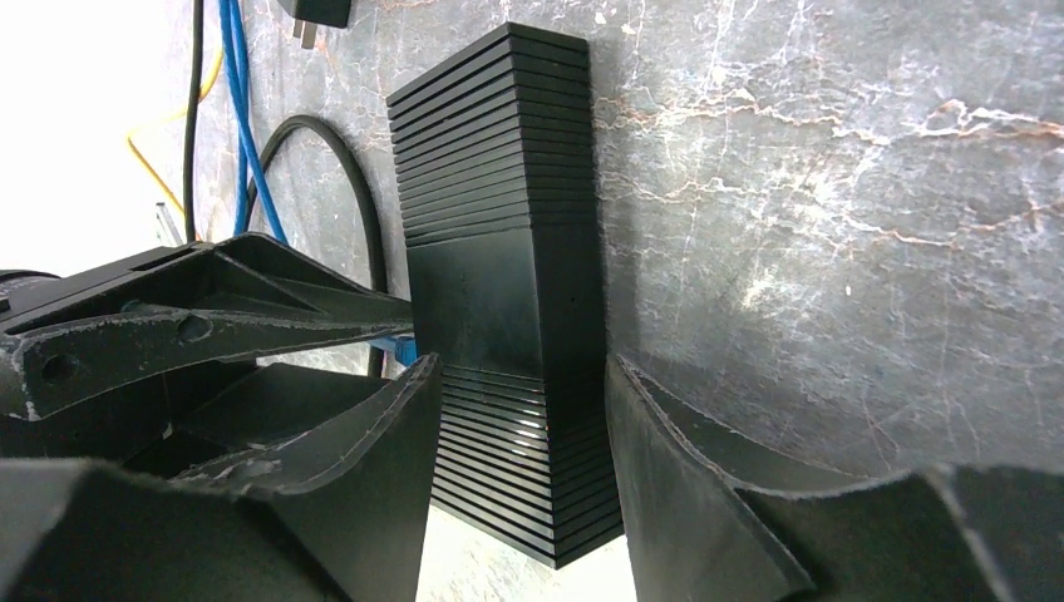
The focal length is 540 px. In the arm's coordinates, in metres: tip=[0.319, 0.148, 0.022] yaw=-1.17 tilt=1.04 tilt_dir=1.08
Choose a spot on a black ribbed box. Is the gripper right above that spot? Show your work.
Black ribbed box: at (493, 143)
Where the gripper would land: (525, 365)
Gap right in the image ≈ -0.006 m
Gap up in the image ≈ 0.059 m
Image right, in the arm's axes = (cos(yaw), sin(yaw)) = (cos(-1.17), sin(-1.17)) = (0.390, -0.921)
Image up, in the arm's axes = (-sin(yaw), cos(yaw)) = (0.921, 0.390)
Move = gap right · image right + gap up · image up = -0.006 · (0.390, -0.921) + 0.059 · (0.921, 0.390) = (0.052, 0.029) m
Target = tip + move = (0.319, 0.148) + (0.052, 0.029) = (0.371, 0.177) m
Distance to move = √(0.052² + 0.029²) = 0.060 m
Lined up (within 0.02 m)? 0.060 ≥ 0.02, so no
